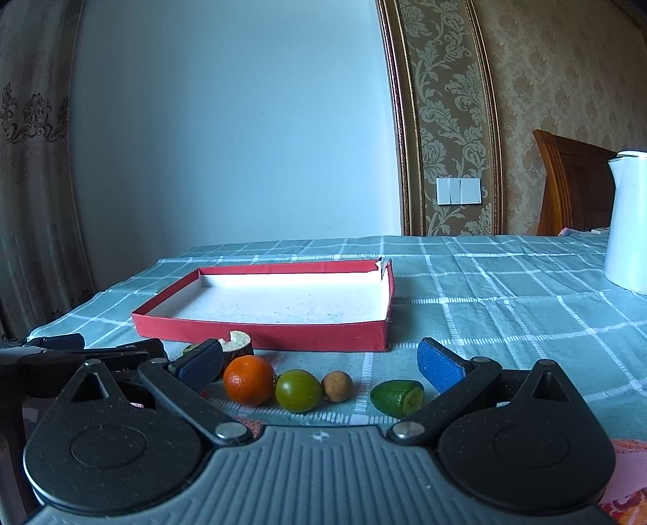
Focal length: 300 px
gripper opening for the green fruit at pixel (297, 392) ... 3.5 cm
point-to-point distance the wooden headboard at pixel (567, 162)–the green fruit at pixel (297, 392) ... 132.5 cm
